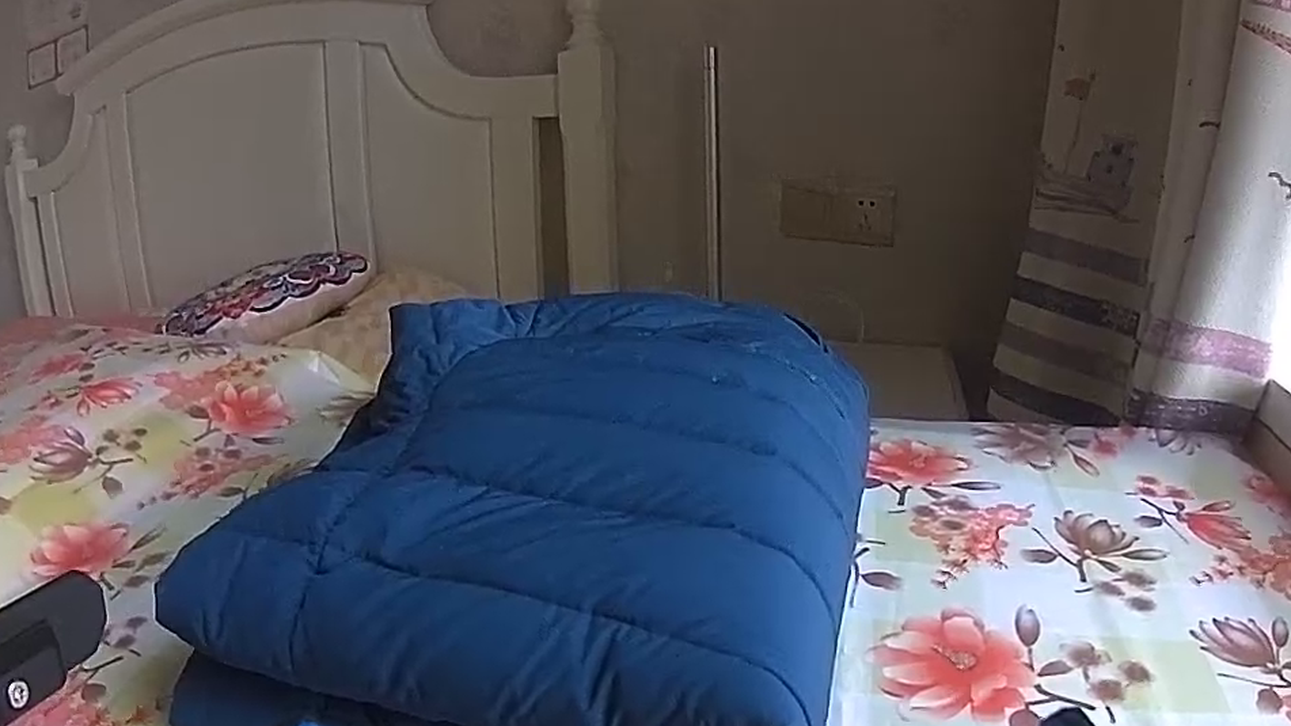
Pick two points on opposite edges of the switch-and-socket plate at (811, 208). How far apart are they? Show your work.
Actual span ≈ 16.5 cm
Opposite edges: (779, 207), (894, 218)
Span in the image = √((894 − 779)² + (218 − 207)²) = 116 px
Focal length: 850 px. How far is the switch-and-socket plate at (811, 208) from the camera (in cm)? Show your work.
Depth = focal length × actual span / span in the image = 850 × 16.5 / 116 = 120.9 cm
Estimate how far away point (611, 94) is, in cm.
113.5
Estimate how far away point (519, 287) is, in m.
1.27
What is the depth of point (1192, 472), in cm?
49.5
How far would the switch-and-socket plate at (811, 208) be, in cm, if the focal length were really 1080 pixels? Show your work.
Depth = focal length × actual span / span in the image = 1080 × 16.5 / 116 = 153.6 cm
